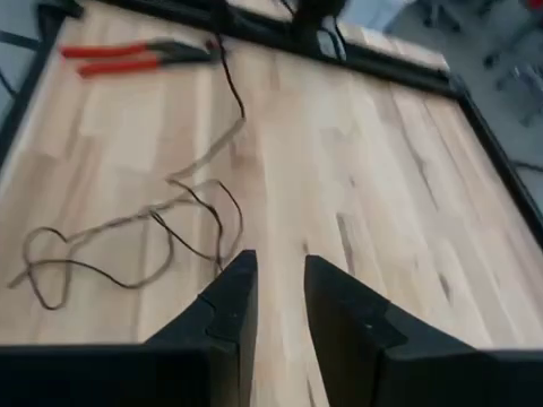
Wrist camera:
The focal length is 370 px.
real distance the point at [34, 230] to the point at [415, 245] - 43 cm
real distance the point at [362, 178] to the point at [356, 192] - 3 cm
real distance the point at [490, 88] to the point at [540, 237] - 279 cm
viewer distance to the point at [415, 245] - 48 cm
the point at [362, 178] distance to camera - 52 cm
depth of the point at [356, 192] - 50 cm
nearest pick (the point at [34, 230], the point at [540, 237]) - the point at [34, 230]
